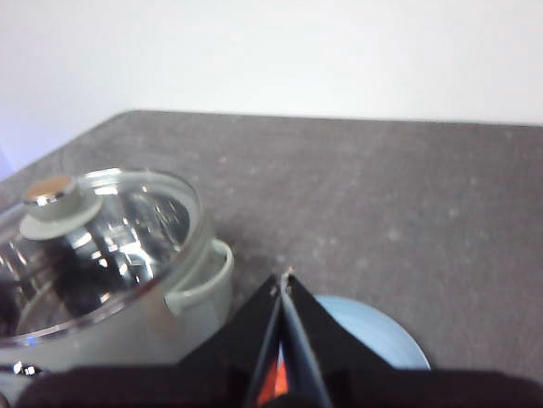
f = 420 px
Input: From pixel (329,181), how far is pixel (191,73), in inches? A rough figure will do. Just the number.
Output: 19
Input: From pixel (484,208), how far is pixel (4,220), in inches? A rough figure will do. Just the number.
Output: 21
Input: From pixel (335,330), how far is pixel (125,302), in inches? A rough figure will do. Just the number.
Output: 10
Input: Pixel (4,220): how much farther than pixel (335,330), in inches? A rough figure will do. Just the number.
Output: 13
